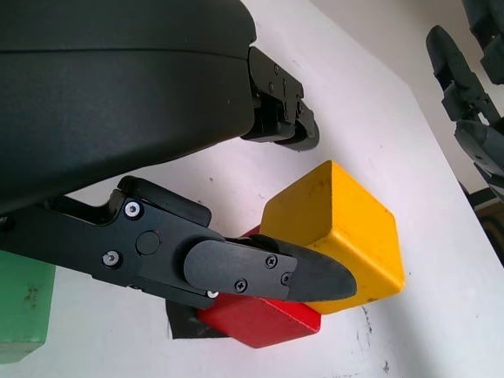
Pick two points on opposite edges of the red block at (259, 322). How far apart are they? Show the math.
True size ≈ 5.8 cm
Opposite edges: (199, 315), (318, 330)
Apparent size = √((318 − 199)² + (330 − 315)²) = 120 px
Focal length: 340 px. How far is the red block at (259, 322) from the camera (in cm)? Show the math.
Distance = focal length × true size ÷ apparent size = 340 × 5.8 ÷ 120 = 16.4 cm
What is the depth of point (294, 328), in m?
0.159
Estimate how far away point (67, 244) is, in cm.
7.4
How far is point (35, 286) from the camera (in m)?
0.098
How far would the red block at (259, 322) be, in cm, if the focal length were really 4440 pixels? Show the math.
Distance = focal length × true size ÷ apparent size = 4440 × 5.8 ÷ 120 = 214.6 cm
